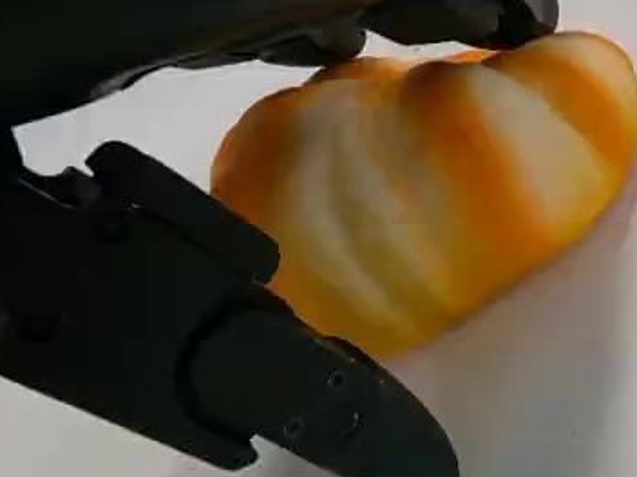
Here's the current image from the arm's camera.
Q: How far is pixel [247, 342] from where the picture was taken? Answer in meters. Roughly is fine.
A: 0.09 m.
Q: Pixel [22, 461] and pixel [306, 259]: which one is nearer to the camera?
A: Pixel [306, 259].
Q: How much distance separates the camera from pixel [538, 78]? Answer in meters. Roughly is fine.
A: 0.14 m.
Q: What depth does the camera see pixel [256, 84] at? Answer in meters. Roughly is fine.
A: 0.32 m.
Q: How far away does pixel [498, 49] sit from the point where this was shot? Answer in meters. Roughly is fine.
A: 0.15 m.
Q: depth of pixel [509, 326]
Answer in meters. Roughly is fine.
A: 0.15 m.
Q: Distance, pixel [538, 78] to pixel [306, 259]? Answer in meters. Roughly is fine.
A: 0.06 m.
